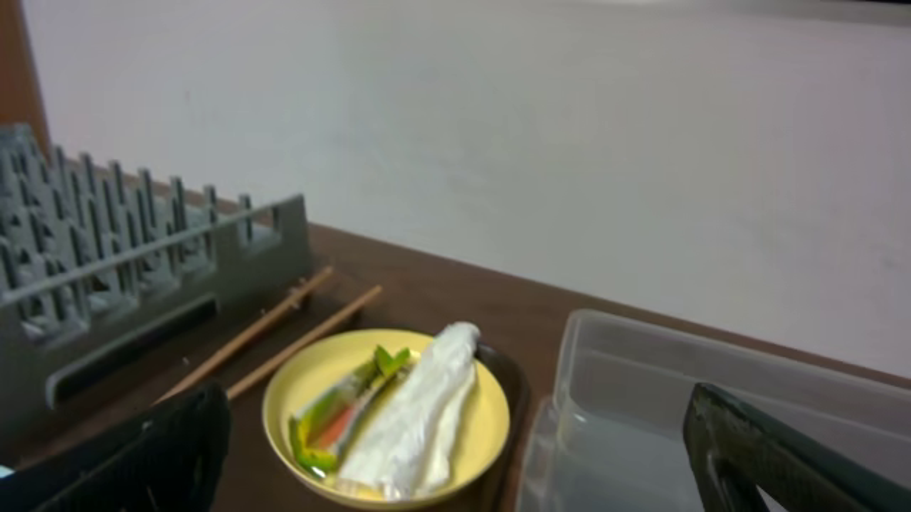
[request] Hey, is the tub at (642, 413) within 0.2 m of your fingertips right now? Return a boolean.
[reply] false
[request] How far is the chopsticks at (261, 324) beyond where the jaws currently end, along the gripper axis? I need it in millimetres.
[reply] roughly 298 mm
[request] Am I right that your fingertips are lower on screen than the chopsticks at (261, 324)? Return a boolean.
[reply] true
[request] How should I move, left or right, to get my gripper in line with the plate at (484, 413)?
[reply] right
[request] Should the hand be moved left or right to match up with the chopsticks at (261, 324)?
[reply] left
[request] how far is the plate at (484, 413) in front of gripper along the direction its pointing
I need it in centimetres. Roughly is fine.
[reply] roughly 21 cm
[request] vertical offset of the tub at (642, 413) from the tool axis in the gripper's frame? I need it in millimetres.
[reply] down: 198 mm
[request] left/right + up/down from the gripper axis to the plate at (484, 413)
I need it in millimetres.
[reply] right: 25 mm; down: 201 mm
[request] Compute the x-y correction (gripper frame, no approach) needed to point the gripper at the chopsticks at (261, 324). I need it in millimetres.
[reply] left: 183 mm; down: 172 mm
